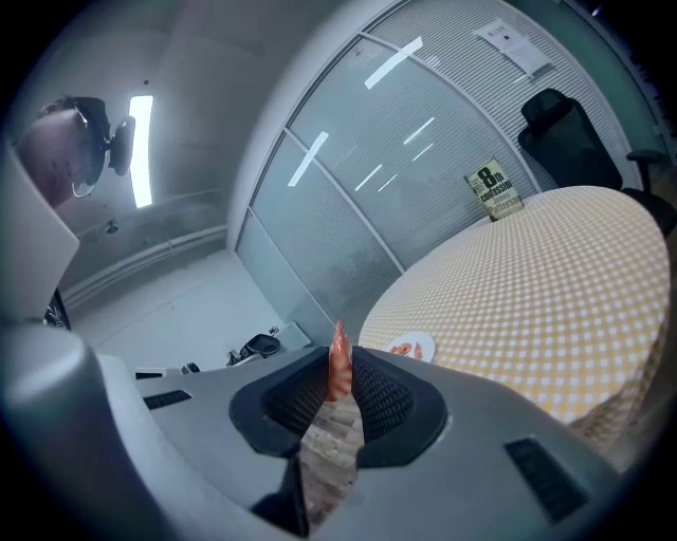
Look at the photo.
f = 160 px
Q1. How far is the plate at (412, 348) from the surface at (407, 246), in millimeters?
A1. Roughly 907 millimeters.

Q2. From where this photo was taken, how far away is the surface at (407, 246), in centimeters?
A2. Depth: 109.8 centimeters.

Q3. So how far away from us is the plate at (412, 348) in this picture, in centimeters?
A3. Close to 32.7 centimeters.

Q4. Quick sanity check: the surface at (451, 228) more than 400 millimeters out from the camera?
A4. Yes.

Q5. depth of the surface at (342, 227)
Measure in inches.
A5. The surface at (342, 227) sits about 51.7 inches away.

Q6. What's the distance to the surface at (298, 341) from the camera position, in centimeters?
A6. Depth: 221.8 centimeters.

